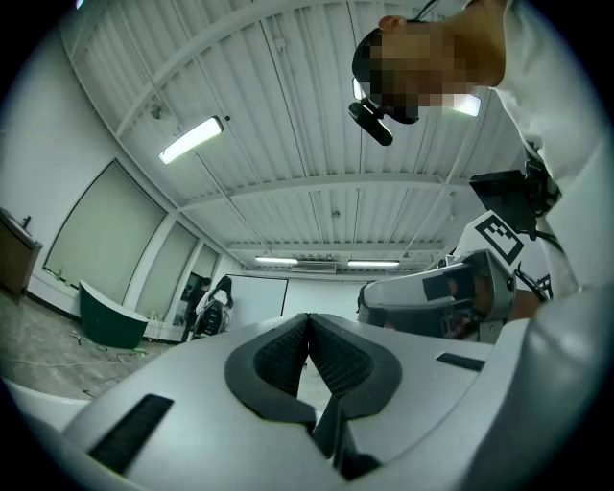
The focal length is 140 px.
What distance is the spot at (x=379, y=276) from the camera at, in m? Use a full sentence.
The distance between the lens and the spot at (x=379, y=276) is 4.36 meters.
